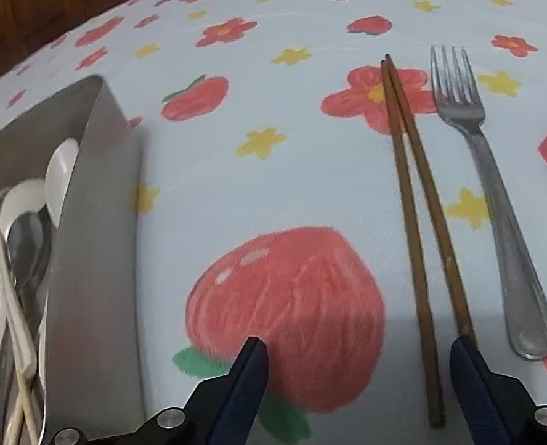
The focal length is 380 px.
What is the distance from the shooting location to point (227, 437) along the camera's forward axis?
78 millimetres

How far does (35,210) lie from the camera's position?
0.659 ft

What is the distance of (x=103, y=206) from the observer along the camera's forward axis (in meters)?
0.16

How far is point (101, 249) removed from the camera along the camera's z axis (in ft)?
0.47

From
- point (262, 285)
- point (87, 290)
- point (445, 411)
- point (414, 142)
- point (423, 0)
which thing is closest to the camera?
point (445, 411)

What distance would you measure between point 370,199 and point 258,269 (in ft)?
0.19

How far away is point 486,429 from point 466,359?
26mm

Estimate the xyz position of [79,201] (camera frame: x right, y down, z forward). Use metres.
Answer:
(-0.078, -0.009, 0.136)

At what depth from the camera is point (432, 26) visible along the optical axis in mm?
249

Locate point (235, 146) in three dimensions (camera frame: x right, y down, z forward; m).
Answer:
(-0.022, -0.041, 0.204)

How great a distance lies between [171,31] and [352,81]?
9.32 inches

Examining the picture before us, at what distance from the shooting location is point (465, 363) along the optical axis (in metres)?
0.09

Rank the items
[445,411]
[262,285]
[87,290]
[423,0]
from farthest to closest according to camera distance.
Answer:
[423,0], [262,285], [87,290], [445,411]

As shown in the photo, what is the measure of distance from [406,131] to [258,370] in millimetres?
137

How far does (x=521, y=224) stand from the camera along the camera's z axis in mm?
134

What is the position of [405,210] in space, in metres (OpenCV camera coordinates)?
(0.055, -0.005, 0.153)

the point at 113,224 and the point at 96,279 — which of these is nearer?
the point at 96,279

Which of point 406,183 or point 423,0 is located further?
point 423,0

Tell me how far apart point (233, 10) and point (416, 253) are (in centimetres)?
32.5

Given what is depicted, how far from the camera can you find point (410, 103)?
0.638 ft

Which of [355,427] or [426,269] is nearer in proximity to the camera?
[355,427]

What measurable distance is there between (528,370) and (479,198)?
0.08 m

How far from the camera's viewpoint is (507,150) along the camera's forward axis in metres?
0.16
